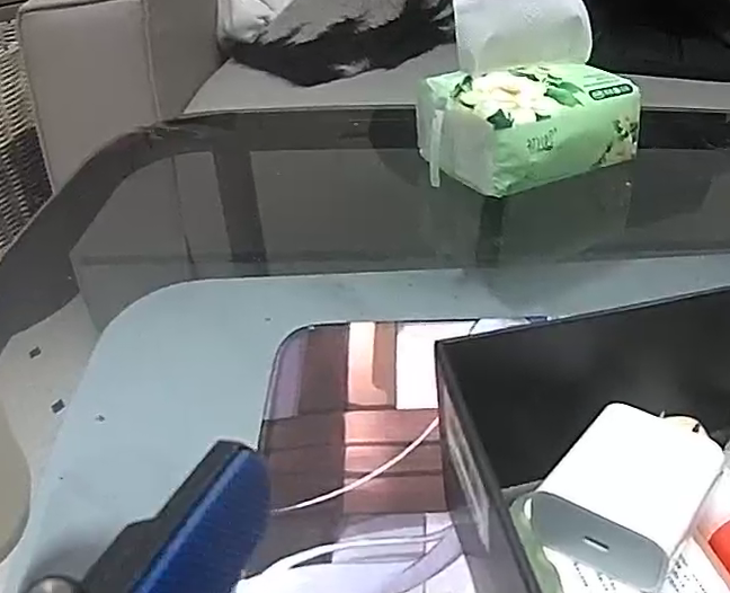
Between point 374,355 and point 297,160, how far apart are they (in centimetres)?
22.1

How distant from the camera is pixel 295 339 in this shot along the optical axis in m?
0.315

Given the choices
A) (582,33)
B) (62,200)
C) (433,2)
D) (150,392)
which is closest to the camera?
(150,392)

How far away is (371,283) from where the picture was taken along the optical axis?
34.8 centimetres

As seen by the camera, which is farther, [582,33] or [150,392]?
[582,33]

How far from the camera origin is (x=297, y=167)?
0.472 meters

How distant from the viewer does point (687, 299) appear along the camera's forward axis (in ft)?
0.637

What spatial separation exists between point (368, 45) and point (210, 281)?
2.170 ft

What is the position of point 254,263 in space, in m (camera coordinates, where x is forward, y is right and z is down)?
(0.376, -0.061, -0.017)

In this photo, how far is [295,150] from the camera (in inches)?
19.49

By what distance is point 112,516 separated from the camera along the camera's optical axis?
9.52 inches

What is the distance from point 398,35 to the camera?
93.6 cm

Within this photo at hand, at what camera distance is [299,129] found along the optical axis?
528 millimetres

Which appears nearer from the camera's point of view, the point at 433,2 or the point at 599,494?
the point at 599,494

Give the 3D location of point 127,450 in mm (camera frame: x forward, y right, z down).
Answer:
(270, -100, 62)

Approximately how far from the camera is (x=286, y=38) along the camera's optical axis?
3.123 feet

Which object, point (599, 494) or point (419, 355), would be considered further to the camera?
point (419, 355)

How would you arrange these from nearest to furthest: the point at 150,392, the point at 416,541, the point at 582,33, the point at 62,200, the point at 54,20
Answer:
the point at 416,541 < the point at 150,392 < the point at 582,33 < the point at 62,200 < the point at 54,20

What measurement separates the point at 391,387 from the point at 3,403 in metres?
0.190

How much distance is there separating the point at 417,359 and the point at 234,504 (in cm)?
19.4

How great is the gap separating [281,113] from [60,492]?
1.253 ft

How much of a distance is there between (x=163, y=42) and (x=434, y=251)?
1.870 feet

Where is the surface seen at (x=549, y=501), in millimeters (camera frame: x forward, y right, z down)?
(177, 47, 56)
